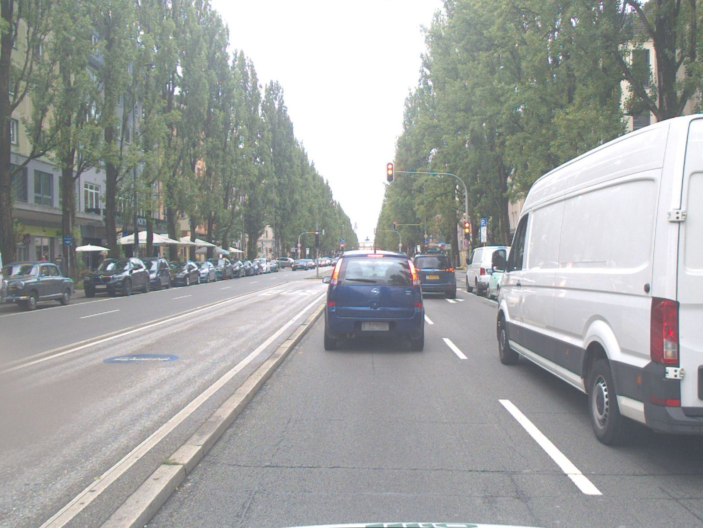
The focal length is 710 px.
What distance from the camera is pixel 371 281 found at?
37.0 ft

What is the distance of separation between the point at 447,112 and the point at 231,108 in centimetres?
2260

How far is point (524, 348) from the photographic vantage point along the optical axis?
9.06m

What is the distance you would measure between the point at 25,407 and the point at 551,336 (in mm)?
5315

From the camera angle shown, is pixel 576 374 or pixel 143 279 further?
pixel 143 279

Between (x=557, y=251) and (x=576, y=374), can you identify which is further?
(x=557, y=251)

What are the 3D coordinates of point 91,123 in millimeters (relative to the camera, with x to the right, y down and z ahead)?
(-14501, -7448, 40281)

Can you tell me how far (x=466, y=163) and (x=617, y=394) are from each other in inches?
1879

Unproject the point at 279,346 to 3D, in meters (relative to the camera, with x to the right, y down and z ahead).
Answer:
(-1.13, 1.24, 11.25)

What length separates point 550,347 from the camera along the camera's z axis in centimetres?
772

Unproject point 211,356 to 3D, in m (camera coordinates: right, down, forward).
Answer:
(-1.97, 1.25, 10.13)

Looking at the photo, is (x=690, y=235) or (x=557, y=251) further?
(x=557, y=251)

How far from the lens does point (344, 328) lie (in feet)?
37.3

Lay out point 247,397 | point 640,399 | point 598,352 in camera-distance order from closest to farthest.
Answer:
point 640,399, point 598,352, point 247,397

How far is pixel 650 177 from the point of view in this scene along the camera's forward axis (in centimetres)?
526

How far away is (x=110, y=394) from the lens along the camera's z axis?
723 cm

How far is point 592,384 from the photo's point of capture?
6394 millimetres

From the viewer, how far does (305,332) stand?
13.7 meters

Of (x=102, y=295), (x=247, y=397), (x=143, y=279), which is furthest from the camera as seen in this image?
(x=143, y=279)

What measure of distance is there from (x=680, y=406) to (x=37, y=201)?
1927 inches

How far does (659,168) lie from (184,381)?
18.0 ft

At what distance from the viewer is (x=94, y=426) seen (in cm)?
602

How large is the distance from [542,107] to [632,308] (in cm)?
2893
